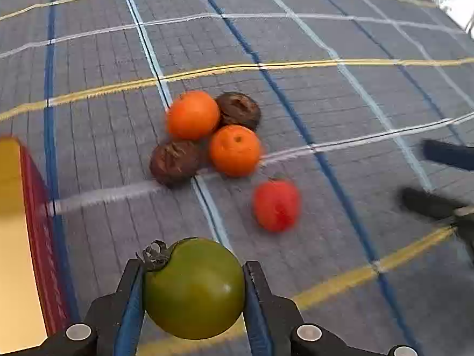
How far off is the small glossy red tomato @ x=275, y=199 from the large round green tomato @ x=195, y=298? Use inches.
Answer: Roughly 5 in.
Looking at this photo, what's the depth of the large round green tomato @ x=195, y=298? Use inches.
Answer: The camera is 4 in from the large round green tomato @ x=195, y=298.
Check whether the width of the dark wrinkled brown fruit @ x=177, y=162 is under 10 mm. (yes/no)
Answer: no
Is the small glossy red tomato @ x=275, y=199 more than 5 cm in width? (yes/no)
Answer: no
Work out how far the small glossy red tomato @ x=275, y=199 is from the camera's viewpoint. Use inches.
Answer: 8 in from the camera.
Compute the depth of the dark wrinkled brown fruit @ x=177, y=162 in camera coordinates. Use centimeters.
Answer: Close to 22 cm.
